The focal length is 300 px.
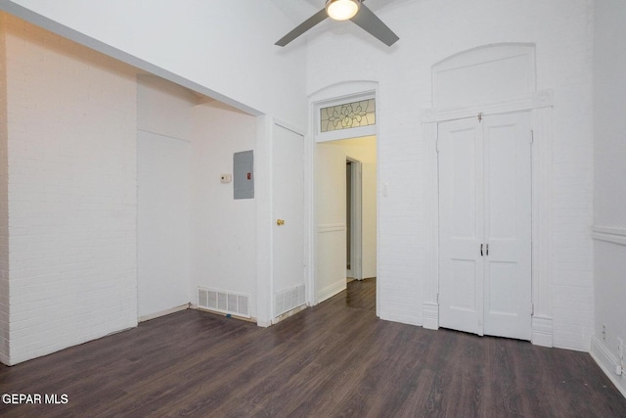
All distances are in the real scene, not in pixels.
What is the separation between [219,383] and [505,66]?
4182 millimetres

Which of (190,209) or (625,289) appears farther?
(190,209)

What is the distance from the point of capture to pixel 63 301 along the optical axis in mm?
2924

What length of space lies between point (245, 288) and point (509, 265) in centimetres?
308

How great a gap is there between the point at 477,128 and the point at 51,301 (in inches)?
186

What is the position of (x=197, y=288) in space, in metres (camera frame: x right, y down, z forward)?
(-1.66, 1.13, 4.25)

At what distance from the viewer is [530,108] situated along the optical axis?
3.09 meters

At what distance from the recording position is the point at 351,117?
14.0 ft

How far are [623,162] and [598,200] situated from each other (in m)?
0.57

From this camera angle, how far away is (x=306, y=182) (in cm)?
434

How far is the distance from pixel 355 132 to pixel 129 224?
312cm

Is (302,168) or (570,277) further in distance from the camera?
(302,168)

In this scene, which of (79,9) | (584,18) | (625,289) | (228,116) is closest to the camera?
(79,9)

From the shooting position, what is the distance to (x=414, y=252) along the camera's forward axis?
11.9ft

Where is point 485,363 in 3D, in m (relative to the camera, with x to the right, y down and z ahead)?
(1.55, 1.38, 2.66)

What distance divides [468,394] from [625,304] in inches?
55.0

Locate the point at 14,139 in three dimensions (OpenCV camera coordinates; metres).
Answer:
(-2.65, -0.62, 2.63)

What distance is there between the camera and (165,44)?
8.00 ft

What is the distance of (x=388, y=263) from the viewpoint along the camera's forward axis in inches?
149

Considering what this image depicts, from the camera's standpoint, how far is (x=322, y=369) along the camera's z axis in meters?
2.57

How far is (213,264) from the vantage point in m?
4.13

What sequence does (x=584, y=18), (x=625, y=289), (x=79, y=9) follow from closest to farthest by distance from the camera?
(x=79, y=9) < (x=625, y=289) < (x=584, y=18)

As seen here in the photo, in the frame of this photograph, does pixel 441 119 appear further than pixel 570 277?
Yes
